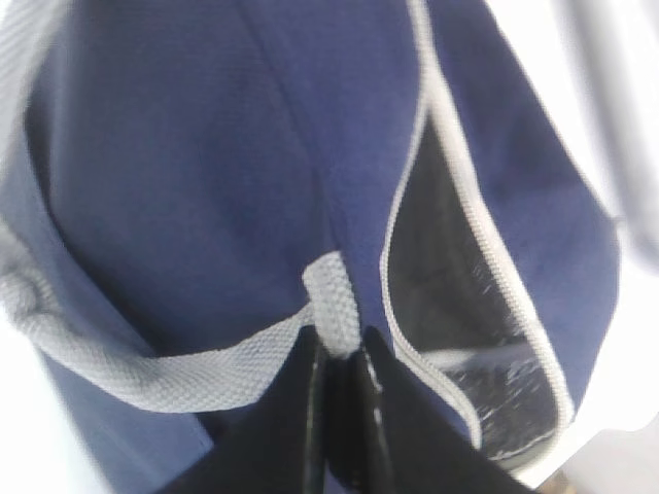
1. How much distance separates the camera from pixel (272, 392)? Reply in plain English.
Pixel (272, 392) sits 8.6 centimeters from the camera.
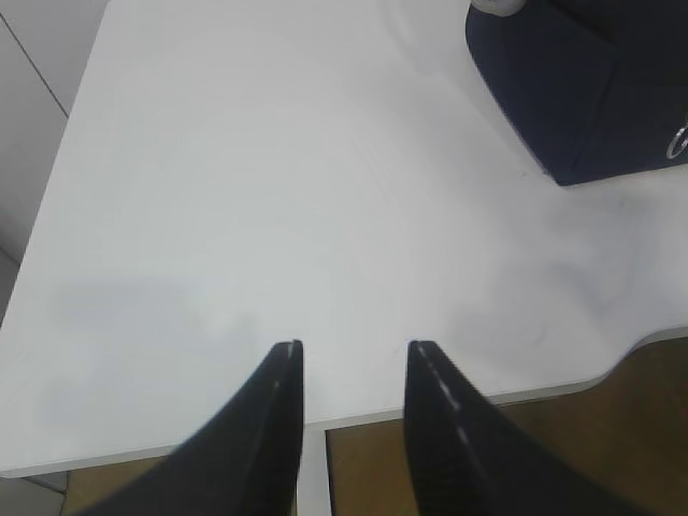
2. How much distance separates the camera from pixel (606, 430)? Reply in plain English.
Pixel (606, 430) sits 86.9 centimeters from the camera.
